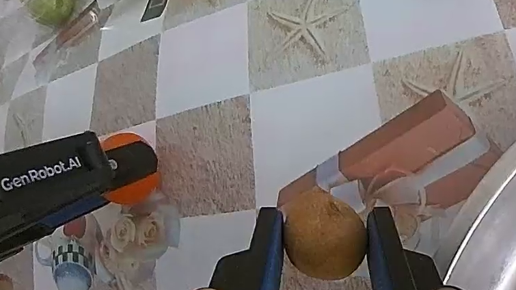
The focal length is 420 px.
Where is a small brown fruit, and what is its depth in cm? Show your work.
Position in the image: (323, 230)
Endpoints: (288, 202), (355, 269)
Apparent size = sqrt((355 - 288)**2 + (269 - 202)**2) = 95 px
Physical size ~ 2.8 cm
Depth = focal length * physical size / apparent size = 420 * 2.8 / 95 = 12.4 cm
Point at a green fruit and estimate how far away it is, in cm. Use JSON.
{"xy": [54, 1], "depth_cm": 30.9}
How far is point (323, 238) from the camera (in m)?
0.115
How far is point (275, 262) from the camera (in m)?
0.098
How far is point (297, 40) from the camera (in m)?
0.225
